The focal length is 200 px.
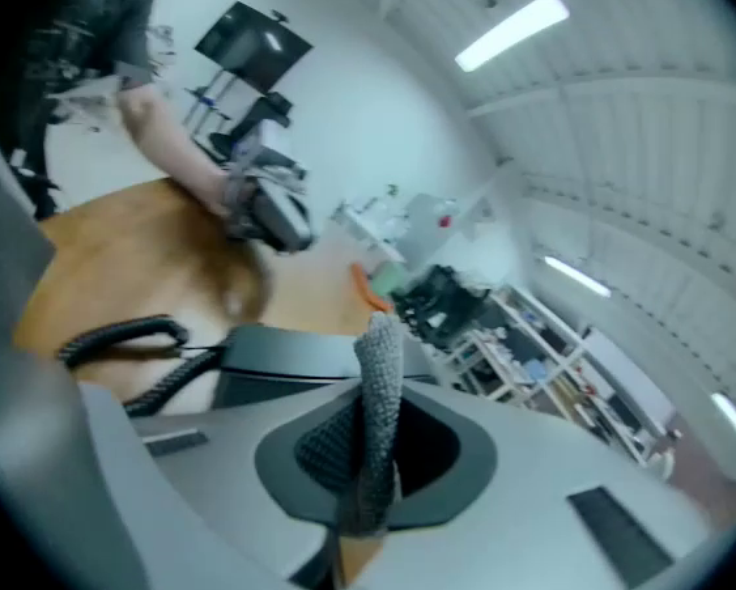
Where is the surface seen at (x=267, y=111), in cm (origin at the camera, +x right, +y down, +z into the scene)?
(-113.1, -193.4, 150.8)

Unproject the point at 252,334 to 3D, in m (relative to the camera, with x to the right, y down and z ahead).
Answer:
(-0.093, 0.033, 0.149)

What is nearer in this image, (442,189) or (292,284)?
(292,284)

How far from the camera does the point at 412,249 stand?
229.5 centimetres

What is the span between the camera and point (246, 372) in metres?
0.125

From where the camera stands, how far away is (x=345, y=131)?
181.4cm

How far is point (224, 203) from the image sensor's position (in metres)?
0.223

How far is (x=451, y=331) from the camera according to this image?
1734 mm

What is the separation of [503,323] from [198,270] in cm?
365.4

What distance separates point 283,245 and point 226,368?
0.182 metres

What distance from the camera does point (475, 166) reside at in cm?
213.5

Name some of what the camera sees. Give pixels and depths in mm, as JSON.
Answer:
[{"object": "phone", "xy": [292, 353], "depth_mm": 151}]

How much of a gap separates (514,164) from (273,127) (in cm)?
328.0

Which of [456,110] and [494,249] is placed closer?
[456,110]

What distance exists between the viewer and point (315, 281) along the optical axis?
363 mm

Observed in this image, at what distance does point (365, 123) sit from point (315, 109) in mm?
593

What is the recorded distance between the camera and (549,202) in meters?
1.837

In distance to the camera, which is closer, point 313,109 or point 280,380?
point 280,380
